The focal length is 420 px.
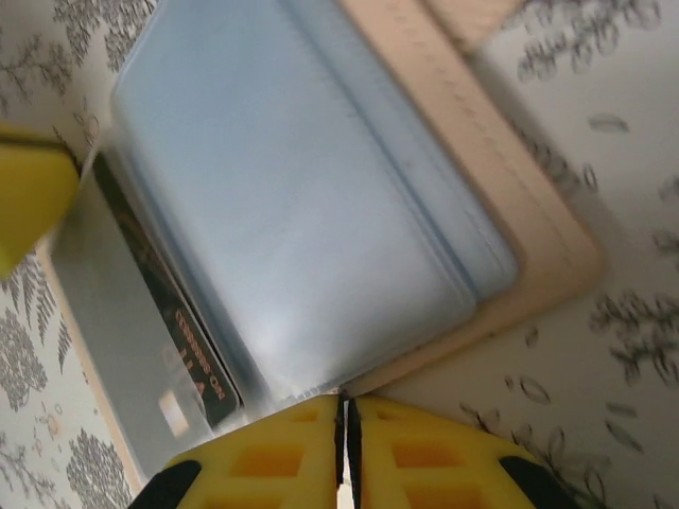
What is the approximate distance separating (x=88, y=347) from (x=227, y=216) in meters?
0.086

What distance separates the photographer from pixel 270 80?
8.6 cm

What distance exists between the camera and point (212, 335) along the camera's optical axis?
10.4 centimetres

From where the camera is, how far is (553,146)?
65mm

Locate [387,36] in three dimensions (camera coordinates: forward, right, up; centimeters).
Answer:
(7.5, 0.8, 4.0)

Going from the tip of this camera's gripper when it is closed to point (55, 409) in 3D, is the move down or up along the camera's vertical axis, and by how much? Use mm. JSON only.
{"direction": "down", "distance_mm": 36}

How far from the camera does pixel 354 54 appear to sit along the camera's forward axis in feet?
0.253

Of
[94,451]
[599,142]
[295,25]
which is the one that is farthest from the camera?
[94,451]

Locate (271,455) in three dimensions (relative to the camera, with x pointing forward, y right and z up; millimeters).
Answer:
(70, -12, -34)

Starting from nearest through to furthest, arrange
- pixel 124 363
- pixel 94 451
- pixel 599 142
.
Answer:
pixel 599 142 → pixel 124 363 → pixel 94 451

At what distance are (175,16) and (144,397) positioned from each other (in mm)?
105

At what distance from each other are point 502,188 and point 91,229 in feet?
0.405

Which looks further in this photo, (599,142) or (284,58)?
(284,58)

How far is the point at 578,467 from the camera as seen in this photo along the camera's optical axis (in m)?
0.070

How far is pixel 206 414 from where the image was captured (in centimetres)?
10.7

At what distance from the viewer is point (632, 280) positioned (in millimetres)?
62

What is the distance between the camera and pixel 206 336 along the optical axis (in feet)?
0.342

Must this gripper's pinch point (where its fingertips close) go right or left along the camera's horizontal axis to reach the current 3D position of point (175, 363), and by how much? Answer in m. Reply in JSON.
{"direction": "left", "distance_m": 0.046}

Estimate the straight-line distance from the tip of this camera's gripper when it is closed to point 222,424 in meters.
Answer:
0.034

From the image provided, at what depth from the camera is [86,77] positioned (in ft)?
0.442

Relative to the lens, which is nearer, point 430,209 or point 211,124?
point 430,209

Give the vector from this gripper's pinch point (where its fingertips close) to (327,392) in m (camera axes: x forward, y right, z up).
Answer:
(-0.003, -0.005, 0.005)

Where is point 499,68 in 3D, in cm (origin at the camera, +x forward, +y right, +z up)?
(6.8, 2.6, 3.1)

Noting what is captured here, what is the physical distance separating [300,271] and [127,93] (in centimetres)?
7.4

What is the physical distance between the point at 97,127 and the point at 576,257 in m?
0.144

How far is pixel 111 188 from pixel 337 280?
8.1 cm

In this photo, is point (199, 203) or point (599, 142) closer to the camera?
point (599, 142)
